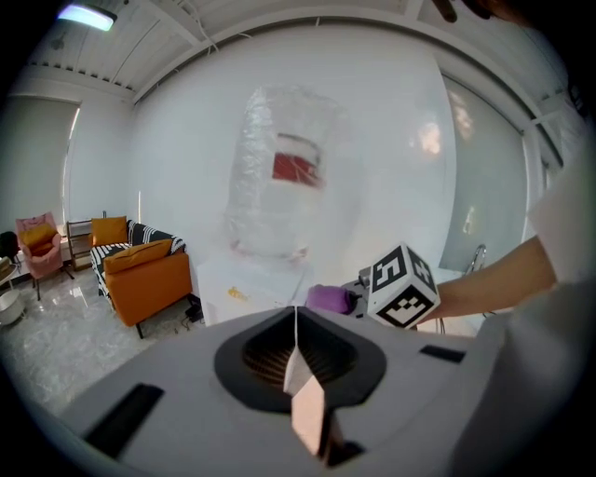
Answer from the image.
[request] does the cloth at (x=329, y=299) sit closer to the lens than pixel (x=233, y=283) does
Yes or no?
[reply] Yes.
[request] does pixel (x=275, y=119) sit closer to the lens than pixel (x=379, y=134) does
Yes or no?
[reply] Yes.
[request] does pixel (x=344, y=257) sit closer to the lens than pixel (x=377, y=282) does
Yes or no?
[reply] No.
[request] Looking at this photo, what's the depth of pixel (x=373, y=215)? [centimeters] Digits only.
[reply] 68
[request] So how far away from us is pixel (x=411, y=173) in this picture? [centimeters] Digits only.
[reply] 59
